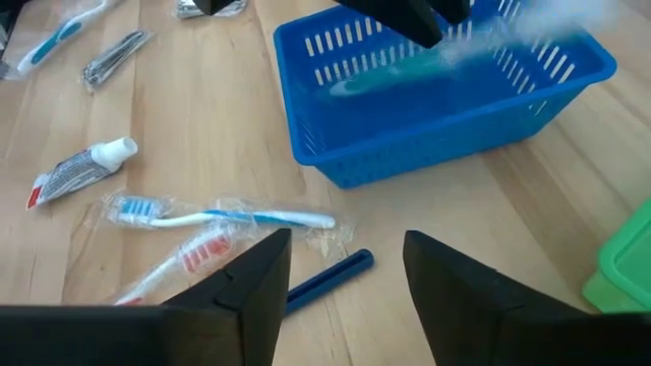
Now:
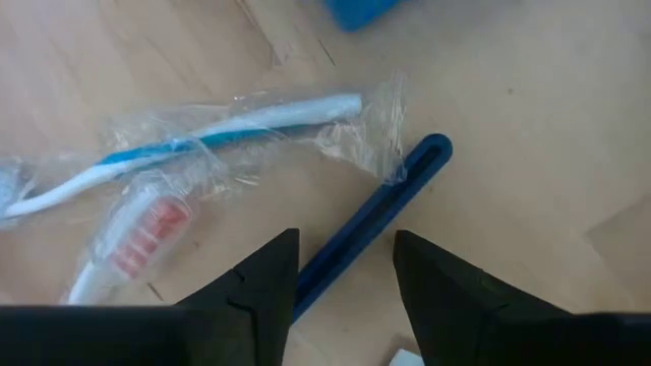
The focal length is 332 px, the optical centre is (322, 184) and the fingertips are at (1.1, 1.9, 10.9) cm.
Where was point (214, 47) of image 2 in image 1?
[279, 179]
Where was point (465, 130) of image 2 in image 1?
[383, 252]
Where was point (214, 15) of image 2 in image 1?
[285, 166]
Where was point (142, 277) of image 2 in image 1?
[193, 271]
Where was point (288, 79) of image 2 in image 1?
[306, 202]
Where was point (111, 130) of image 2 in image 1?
[215, 199]
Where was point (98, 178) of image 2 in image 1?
[199, 219]
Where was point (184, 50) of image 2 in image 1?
[265, 176]
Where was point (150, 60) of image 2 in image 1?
[248, 176]
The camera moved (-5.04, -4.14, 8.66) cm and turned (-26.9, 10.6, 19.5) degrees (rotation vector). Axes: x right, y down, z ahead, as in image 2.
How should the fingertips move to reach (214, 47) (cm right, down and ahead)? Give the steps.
In image 1: (279, 179)
Lens distortion: small
With the camera's turn undone = (279, 179) rotated by (26.9, -10.6, -19.5) degrees = (177, 38)
Disparity in x = 177 − 214 = -37 px
Pixels from centre = 177 − 322 = -145 px
Depth = (focal length × move right − pixels from centre × move ahead) ÷ disparity = (332 × (-5.04) − (-145) × 8.66) ÷ (-37) = (-1673.28 − (-1255.7)) ÷ (-37) = -417.58 ÷ (-37) = 11.3 cm
Right of the camera = (x − centre x) × depth ÷ focal length = (214 − 322) × 11.3 ÷ 332 = -3.7 cm
Down from the camera = (y − centre y) × depth ÷ focal length = (47 − 184) × 11.3 ÷ 332 = -4.7 cm
From the fingertips = (right, down, depth) − fingertips = (-3.7, -4.7, 11.3) − (1.1, 1.9, 10.9) = (-4.8, -6.6, 0.4) cm
Between the fingers? no
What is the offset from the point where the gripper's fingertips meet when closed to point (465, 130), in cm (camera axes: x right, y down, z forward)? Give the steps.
In image 1: (383, 252)
Lens distortion: small
With the camera's turn undone = (383, 252) rotated by (26.9, -10.6, -19.5) degrees = (314, 82)
Disparity in x = 314 − 465 = -151 px
Pixels from centre = 314 − 322 = -8 px
Depth = (focal length × move right − pixels from centre × move ahead) ÷ disparity = (332 × (-5.04) − (-8) × 8.66) ÷ (-151) = (-1673.28 − (-69.28)) ÷ (-151) = -1604 ÷ (-151) = 10.6 cm
Right of the camera = (x − centre x) × depth ÷ focal length = (465 − 322) × 10.6 ÷ 332 = 4.6 cm
Down from the camera = (y − centre y) × depth ÷ focal length = (130 − 184) × 10.6 ÷ 332 = -1.7 cm
From the fingertips = (right, down, depth) − fingertips = (4.6, -1.7, 10.6) − (1.1, 1.9, 10.9) = (3.5, -3.6, -0.3) cm
Between the fingers? no
